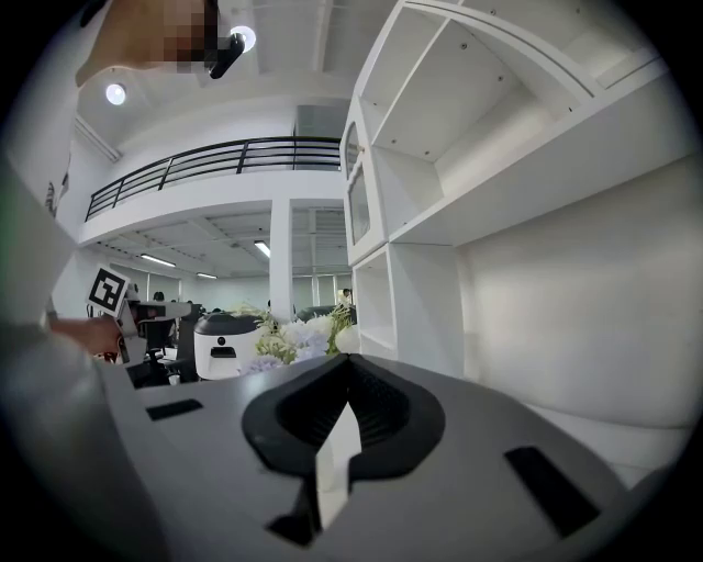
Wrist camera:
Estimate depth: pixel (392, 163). About 0.433 m.
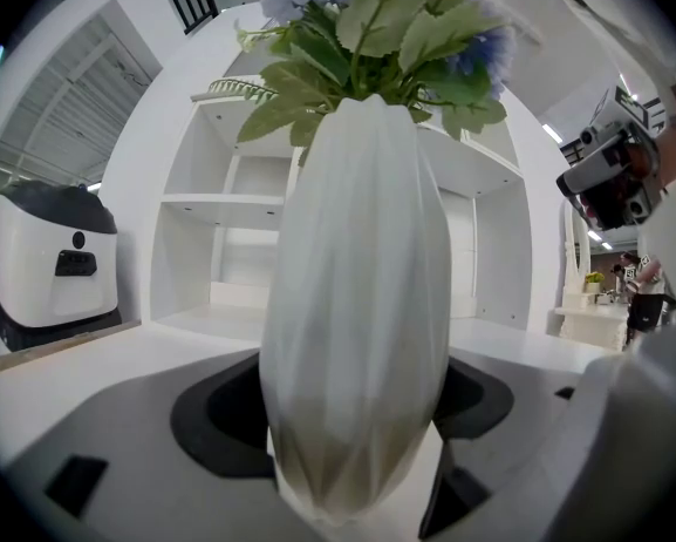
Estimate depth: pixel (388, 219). About 0.065 m.
